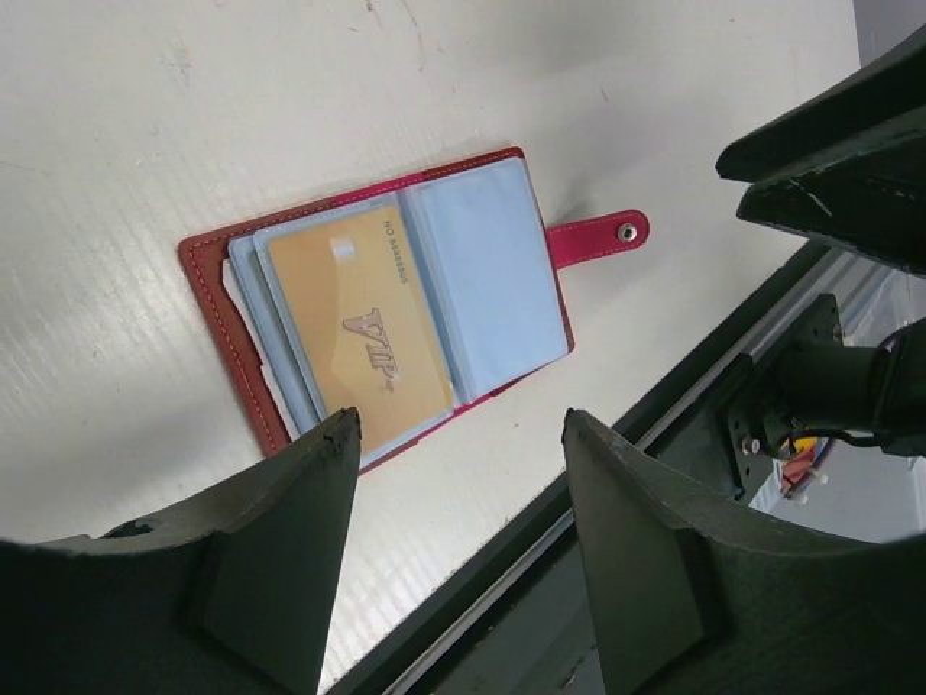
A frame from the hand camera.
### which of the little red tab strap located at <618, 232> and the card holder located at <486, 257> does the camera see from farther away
The little red tab strap

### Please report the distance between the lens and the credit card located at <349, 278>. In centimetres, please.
Around 20.6 centimetres

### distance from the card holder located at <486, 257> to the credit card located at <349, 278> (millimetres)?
Around 67 millimetres

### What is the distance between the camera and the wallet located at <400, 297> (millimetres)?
Around 220 millimetres

